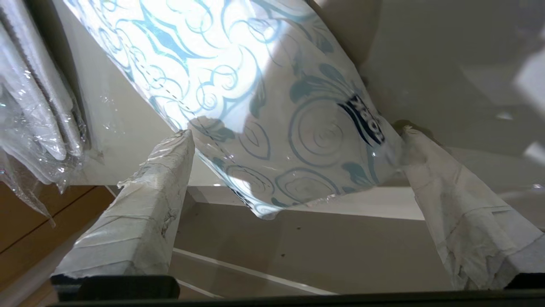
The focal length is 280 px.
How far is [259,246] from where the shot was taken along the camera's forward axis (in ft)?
1.78

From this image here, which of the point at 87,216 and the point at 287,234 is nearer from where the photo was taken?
the point at 287,234

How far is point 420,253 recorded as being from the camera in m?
0.39

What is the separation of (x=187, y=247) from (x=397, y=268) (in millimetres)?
467

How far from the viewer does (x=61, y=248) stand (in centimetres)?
147.5

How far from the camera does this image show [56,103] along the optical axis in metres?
0.24

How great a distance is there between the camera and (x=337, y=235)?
19.04 inches

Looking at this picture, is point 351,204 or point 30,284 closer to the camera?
point 351,204

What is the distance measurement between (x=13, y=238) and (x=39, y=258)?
0.17 meters

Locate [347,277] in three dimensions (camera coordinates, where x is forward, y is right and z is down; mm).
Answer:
(416, 110, 186)

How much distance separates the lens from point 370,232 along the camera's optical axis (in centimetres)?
45.6

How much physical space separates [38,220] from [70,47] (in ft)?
5.25

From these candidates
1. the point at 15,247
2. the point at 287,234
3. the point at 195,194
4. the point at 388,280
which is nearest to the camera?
the point at 388,280

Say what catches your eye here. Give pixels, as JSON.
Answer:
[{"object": "tissue pack", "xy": [264, 85]}]

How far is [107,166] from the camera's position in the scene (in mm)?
357

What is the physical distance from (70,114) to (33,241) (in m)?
1.59

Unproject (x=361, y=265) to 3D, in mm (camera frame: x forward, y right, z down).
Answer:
(420, 134, 169)

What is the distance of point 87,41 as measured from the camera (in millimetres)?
204
